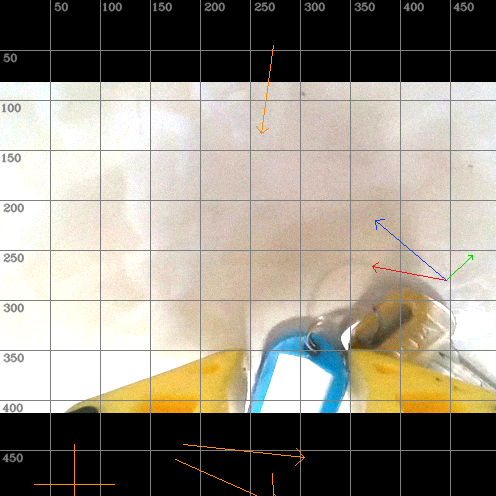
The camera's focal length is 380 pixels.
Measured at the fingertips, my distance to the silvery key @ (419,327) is 0.031 meters.
